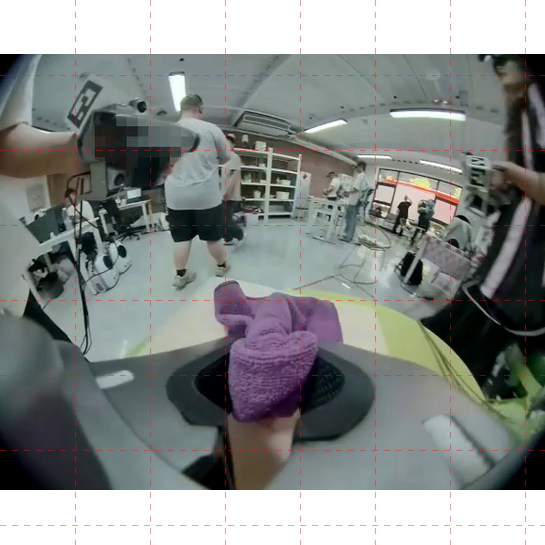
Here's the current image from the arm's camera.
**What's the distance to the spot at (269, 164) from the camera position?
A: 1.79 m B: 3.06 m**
B

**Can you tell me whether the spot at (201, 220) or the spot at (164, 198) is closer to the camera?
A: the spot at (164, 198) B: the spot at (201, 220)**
B

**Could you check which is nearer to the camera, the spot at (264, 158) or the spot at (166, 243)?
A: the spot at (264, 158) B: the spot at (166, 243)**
B

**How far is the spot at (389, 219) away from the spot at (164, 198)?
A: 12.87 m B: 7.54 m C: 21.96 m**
B

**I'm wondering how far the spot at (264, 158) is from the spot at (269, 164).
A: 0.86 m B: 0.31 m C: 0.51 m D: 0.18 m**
C

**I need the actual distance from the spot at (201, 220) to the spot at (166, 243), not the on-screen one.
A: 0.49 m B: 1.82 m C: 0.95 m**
B

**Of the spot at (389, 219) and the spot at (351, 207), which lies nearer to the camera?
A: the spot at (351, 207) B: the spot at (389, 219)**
A

